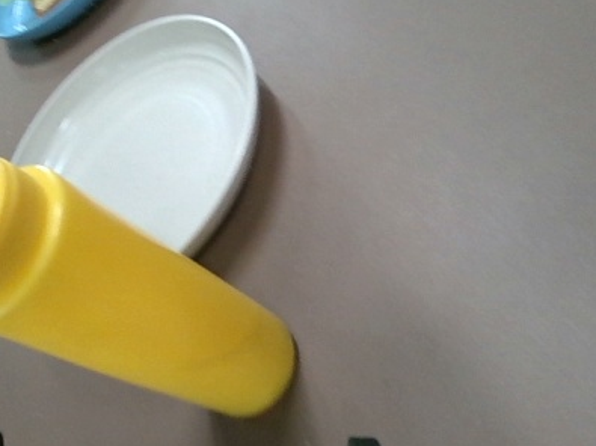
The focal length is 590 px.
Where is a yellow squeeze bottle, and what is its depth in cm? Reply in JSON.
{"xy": [29, 261], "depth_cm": 14.2}
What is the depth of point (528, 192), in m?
0.220
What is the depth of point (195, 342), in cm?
19.1
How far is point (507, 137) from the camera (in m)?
0.234
